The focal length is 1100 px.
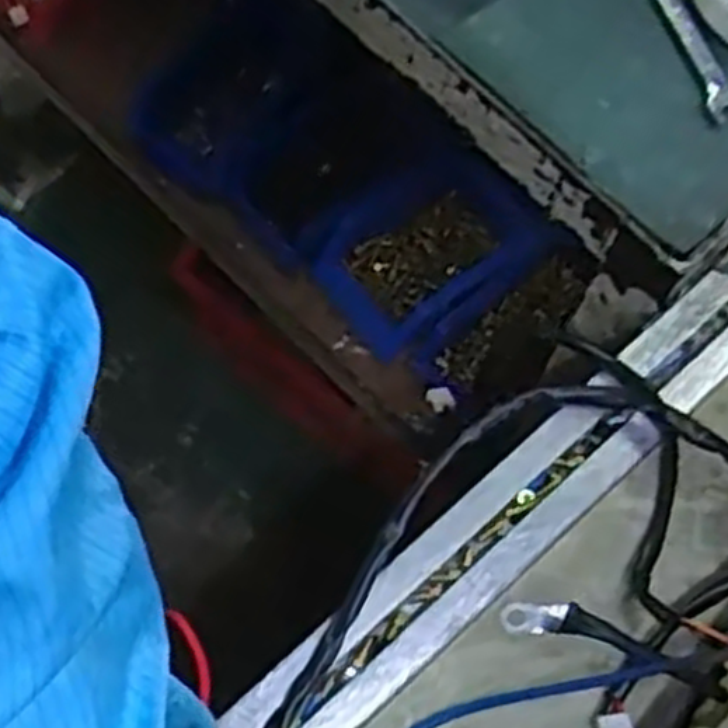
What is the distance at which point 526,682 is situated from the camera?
0.437 m

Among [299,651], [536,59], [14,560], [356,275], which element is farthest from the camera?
[356,275]

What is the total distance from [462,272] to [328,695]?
1.769ft

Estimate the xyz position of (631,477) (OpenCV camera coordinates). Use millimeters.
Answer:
(118, 50, 489)

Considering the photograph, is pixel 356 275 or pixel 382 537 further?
pixel 356 275

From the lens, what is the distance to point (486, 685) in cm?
43.9

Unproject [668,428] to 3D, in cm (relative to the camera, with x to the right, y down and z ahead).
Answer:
(13.2, 2.9, 48.5)

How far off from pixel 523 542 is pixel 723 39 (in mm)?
268

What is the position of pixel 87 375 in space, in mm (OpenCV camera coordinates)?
(-74, 3, 295)

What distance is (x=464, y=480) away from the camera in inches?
18.86

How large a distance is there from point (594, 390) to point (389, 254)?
46.9cm

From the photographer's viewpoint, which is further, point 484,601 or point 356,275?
point 356,275

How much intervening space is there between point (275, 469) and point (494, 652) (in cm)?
78.3

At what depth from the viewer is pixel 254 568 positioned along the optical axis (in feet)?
4.085

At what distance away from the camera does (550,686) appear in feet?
1.407

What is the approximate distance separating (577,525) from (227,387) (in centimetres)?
76.8

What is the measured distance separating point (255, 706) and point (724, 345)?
0.891 ft

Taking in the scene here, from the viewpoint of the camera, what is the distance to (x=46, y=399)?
0.948 feet

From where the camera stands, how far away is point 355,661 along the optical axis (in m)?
0.457

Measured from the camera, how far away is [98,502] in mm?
323

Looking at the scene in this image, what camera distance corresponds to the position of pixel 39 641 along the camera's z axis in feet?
0.914

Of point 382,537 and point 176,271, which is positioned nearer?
point 382,537

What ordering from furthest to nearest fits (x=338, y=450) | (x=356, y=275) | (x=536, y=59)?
(x=338, y=450)
(x=356, y=275)
(x=536, y=59)
